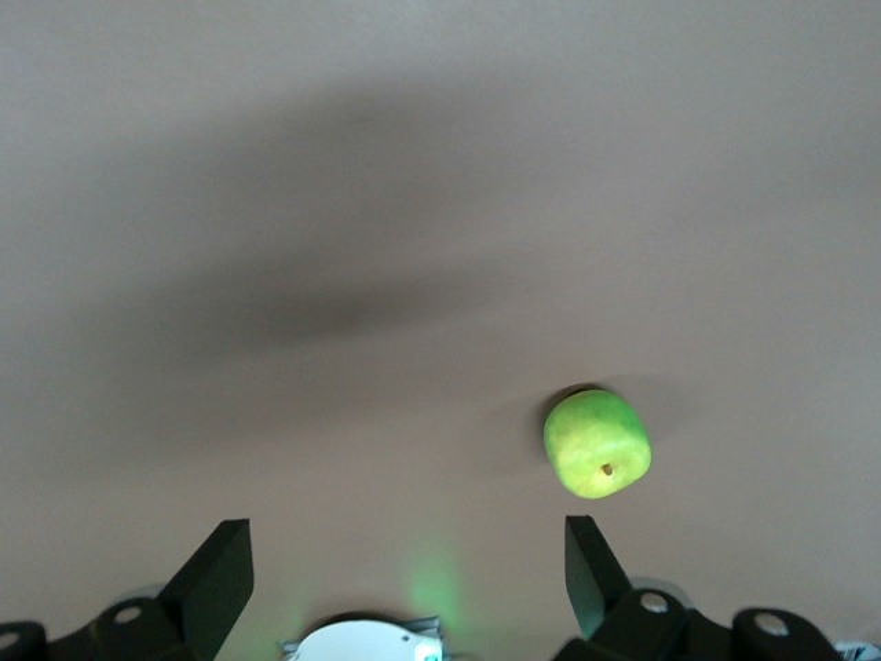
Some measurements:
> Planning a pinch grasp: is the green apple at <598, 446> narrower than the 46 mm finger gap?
No.
